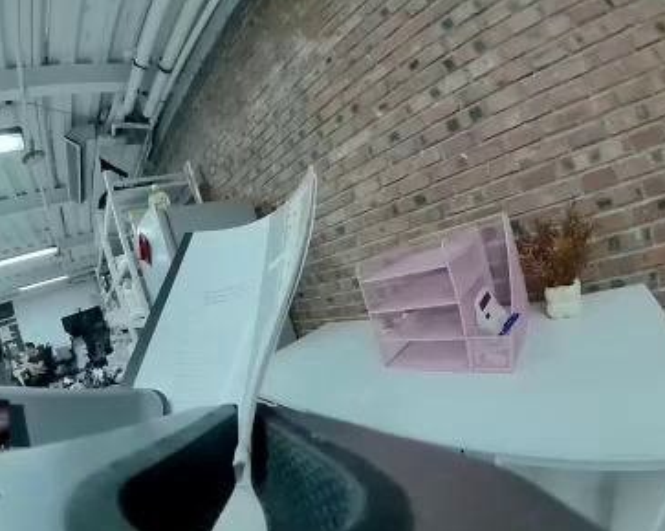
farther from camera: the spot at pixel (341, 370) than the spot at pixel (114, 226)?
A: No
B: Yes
A
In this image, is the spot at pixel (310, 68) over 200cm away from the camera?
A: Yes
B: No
B
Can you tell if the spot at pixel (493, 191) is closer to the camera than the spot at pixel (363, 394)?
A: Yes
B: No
B
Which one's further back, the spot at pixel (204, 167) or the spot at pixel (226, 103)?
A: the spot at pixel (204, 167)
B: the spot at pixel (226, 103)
A
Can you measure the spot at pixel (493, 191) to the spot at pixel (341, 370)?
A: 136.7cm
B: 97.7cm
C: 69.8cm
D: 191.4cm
C
